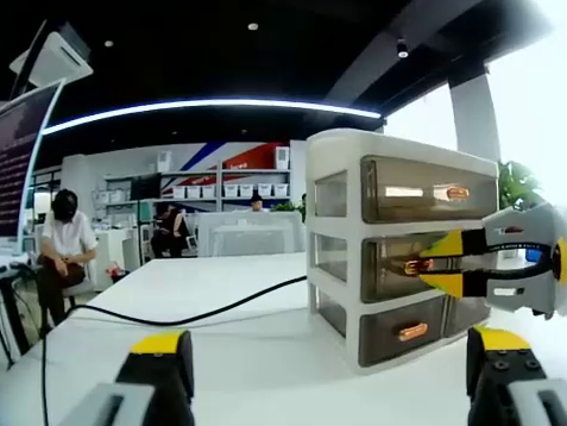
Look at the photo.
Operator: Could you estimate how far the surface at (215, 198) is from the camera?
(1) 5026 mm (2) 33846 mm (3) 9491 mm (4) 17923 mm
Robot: (1)
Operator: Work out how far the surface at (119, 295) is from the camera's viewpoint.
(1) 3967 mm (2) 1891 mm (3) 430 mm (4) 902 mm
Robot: (3)
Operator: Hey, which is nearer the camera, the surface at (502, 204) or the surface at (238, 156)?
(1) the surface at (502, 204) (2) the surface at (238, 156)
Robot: (1)
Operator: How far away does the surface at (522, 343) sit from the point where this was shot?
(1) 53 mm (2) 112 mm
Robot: (1)
